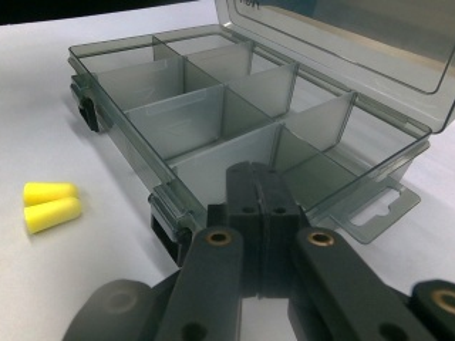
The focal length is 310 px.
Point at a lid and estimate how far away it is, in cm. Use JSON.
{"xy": [401, 49], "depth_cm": 15.3}
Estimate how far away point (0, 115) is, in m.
0.219
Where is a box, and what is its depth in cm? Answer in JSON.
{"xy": [312, 88], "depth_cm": 21.0}
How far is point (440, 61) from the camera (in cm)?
14.1
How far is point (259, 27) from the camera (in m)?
0.230
